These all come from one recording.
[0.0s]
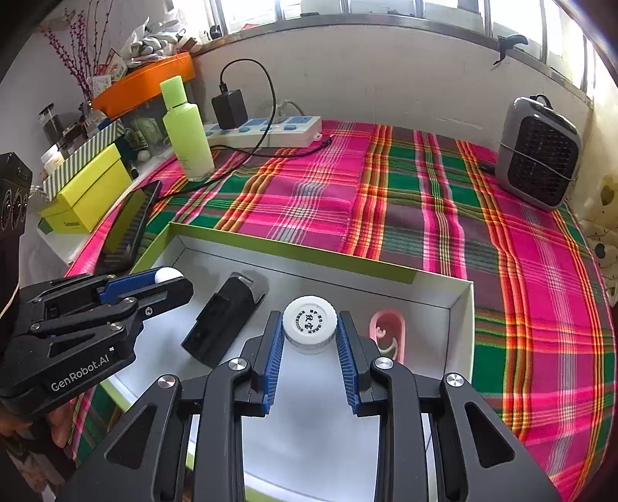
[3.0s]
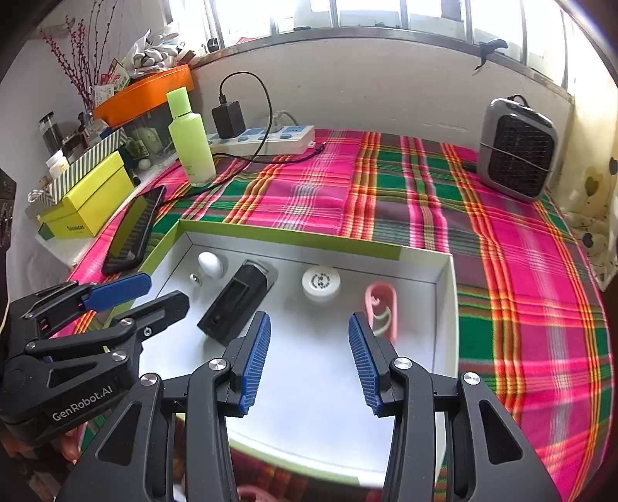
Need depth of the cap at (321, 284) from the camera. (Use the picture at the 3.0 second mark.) 16.2 centimetres.
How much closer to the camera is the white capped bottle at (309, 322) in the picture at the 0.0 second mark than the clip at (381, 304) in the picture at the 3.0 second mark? 3.8 centimetres.
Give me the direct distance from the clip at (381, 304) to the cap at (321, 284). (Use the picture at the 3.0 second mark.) 4.3 centimetres.
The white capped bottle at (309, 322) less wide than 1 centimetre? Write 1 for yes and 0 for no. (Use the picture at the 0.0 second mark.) 0
